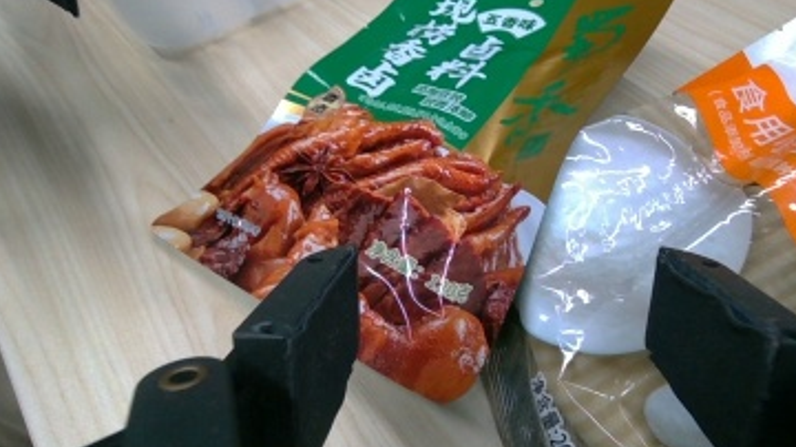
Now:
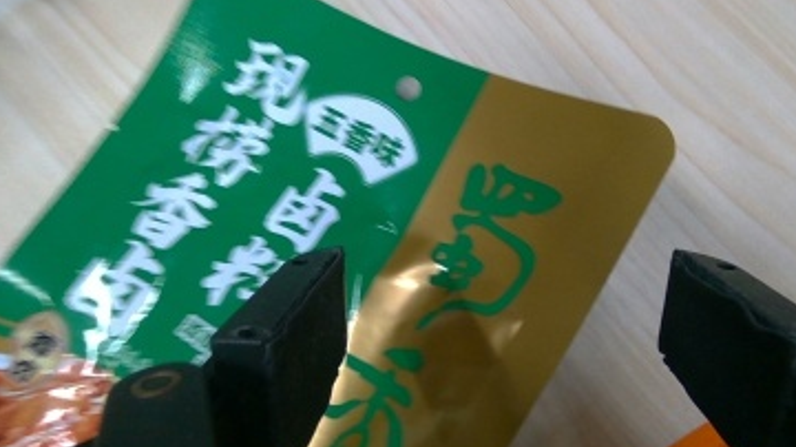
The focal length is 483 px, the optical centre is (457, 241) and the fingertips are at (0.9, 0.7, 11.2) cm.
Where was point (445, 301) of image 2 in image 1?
[573, 63]
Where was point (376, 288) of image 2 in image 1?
[530, 70]
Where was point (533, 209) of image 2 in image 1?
[620, 15]
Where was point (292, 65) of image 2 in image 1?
[467, 1]
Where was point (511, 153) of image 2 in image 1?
[601, 6]
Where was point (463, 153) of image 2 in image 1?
[573, 15]
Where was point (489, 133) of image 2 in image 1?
[587, 4]
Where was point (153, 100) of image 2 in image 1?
[387, 19]
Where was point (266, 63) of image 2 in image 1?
[452, 1]
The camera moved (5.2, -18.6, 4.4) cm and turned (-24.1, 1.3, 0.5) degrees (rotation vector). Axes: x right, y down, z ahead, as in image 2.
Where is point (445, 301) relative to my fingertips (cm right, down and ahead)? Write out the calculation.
Match in image 1: (573, 63)
Lens distortion: small
Corrected for the turn = (573, 63) rotated by (24.1, -1.3, -0.5) degrees = (592, -230)
Parallax in y = -230 - 301 = -531 px
Pixels from centre = -230 - 241 = -471 px
Depth = (focal length * move down - pixels from centre * move ahead) / parallax = (483 * (-18.6) - (-471) * 4.4) / (-531) = (-8983.8 - (-2072.4)) / (-531) = -6911.4 / (-531) = 13.0 cm
Right of the camera = (x - centre x) * depth / focal length = (445 - 457) * 13.0 / 483 = -0.3 cm
Down from the camera = (y - centre y) * depth / focal length = (301 - 241) * 13.0 / 483 = 1.6 cm
From the fingertips = (right, down, depth) - fingertips = (-0.3, 1.6, 13.0) - (0.9, 0.7, 11.2) = (-1.2, 0.9, 1.8) cm
Is that point where the fingertips would close? maybe
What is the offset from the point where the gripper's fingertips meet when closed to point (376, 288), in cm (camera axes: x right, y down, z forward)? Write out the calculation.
Match in image 1: (530, 70)
Lens distortion: small
Corrected for the turn = (530, 70) rotated by (24.1, -1.3, -0.5) degrees = (536, -218)
Parallax in y = -218 - 288 = -506 px
Pixels from centre = -218 - 241 = -459 px
Depth = (focal length * move down - pixels from centre * move ahead) / parallax = (483 * (-18.6) - (-459) * 4.4) / (-506) = (-8983.8 - (-2019.6)) / (-506) = -6964.2 / (-506) = 13.8 cm
Right of the camera = (x - centre x) * depth / focal length = (376 - 457) * 13.8 / 483 = -2.3 cm
Down from the camera = (y - centre y) * depth / focal length = (288 - 241) * 13.8 / 483 = 1.3 cm
From the fingertips = (right, down, depth) - fingertips = (-2.3, 1.3, 13.8) - (0.9, 0.7, 11.2) = (-3.2, 0.6, 2.6) cm
Is that point where the fingertips would close? no
